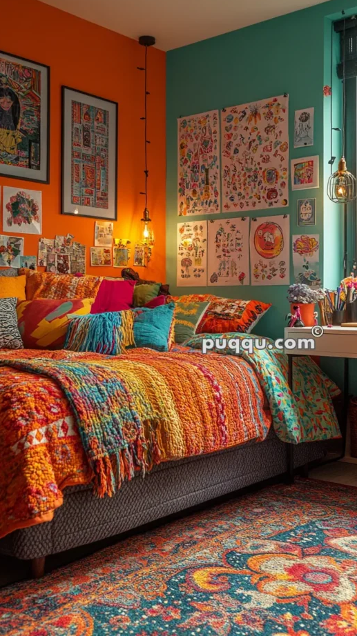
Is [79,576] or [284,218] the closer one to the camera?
[79,576]

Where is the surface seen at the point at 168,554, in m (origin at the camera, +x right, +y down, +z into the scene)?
(-0.04, 0.80, 2.27)

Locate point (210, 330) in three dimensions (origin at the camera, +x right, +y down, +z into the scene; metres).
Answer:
(0.18, 0.07, 3.78)

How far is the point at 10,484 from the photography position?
1888 millimetres

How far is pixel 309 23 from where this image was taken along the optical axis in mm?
3865

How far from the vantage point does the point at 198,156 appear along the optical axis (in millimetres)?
4431

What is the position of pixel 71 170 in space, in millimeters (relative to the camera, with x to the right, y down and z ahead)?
(-640, -885, 4012)

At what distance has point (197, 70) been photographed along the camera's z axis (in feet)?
14.6

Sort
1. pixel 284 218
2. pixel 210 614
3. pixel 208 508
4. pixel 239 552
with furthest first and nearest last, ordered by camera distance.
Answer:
pixel 284 218 > pixel 208 508 > pixel 239 552 > pixel 210 614

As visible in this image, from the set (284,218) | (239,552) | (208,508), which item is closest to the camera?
(239,552)

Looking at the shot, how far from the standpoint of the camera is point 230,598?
6.29 feet

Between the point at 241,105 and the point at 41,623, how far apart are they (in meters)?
3.32

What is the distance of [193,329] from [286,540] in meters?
1.48

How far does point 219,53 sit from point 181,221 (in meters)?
1.10

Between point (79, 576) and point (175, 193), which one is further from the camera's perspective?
point (175, 193)

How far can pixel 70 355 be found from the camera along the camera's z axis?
2816 mm

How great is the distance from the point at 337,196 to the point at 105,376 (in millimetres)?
2031

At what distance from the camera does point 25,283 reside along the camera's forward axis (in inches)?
141

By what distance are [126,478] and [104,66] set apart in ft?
9.61

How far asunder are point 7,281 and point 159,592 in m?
1.99

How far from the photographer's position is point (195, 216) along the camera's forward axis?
4.47 metres

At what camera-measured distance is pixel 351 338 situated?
3.12 m

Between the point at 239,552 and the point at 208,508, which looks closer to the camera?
the point at 239,552
